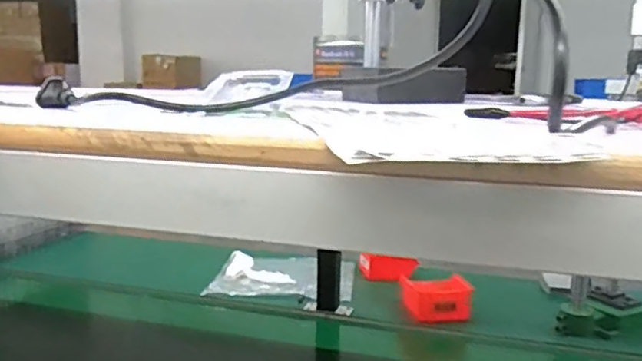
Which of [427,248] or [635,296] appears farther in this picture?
[635,296]

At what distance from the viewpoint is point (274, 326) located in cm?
125.6

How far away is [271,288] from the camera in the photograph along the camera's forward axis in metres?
1.338

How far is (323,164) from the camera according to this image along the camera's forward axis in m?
0.295

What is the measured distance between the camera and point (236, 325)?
1289 millimetres

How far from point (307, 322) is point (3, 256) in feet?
2.797

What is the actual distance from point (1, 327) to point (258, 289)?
28.33 inches

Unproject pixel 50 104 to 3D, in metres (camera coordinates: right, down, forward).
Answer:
(-0.252, -0.071, 0.558)

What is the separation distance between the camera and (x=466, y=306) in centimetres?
120.9

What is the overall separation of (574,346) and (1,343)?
1.338 m

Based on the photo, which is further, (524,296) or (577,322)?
(524,296)

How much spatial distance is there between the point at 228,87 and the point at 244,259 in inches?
34.87

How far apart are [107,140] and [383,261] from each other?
3.832ft

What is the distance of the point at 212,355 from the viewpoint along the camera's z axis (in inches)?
50.84

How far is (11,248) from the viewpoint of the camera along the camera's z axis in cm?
157.4

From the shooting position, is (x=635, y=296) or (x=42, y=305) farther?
(x=42, y=305)

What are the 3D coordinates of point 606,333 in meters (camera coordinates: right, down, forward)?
(0.536, 0.288, 1.128)

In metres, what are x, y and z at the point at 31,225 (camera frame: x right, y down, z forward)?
(-0.768, 0.119, 1.590)

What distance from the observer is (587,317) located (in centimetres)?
115.0

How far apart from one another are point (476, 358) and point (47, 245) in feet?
3.768

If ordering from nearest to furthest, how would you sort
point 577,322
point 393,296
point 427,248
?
point 427,248, point 577,322, point 393,296

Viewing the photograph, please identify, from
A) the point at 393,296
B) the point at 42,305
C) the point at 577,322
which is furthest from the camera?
the point at 42,305

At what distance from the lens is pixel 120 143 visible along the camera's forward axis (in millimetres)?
332
